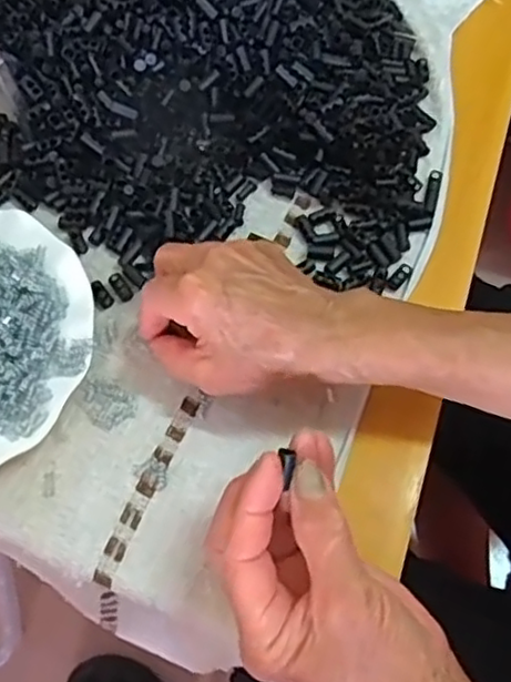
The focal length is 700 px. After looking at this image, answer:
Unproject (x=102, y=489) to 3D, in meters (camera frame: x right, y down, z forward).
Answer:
(-0.086, 0.081, 0.397)

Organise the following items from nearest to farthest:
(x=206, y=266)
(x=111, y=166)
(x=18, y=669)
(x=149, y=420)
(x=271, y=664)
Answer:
(x=271, y=664)
(x=206, y=266)
(x=149, y=420)
(x=111, y=166)
(x=18, y=669)

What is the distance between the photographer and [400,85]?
1.688ft

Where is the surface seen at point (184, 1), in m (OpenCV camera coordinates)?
(-0.051, -0.243, 0.480)

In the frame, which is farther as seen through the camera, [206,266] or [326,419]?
[326,419]

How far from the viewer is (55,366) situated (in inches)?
16.11

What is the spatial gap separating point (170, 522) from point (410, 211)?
252 millimetres

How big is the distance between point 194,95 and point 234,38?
5.0 centimetres

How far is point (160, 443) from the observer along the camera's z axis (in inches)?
16.11

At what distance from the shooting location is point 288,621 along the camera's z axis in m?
0.31

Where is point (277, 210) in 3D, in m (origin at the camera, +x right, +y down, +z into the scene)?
(0.015, -0.092, 0.478)

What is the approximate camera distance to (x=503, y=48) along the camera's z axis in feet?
1.97

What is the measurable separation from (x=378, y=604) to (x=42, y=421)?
0.659ft

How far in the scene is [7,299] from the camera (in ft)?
1.34

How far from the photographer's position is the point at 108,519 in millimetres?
391

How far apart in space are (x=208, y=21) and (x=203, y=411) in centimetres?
27.6

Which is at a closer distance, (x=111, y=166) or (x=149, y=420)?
(x=149, y=420)

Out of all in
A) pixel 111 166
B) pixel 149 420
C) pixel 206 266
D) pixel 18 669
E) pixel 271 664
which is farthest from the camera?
pixel 18 669

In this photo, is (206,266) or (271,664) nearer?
(271,664)

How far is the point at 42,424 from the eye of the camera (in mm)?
390

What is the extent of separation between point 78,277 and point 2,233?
63 millimetres

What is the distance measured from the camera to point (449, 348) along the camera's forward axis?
1.167 ft

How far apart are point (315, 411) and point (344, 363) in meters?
0.07
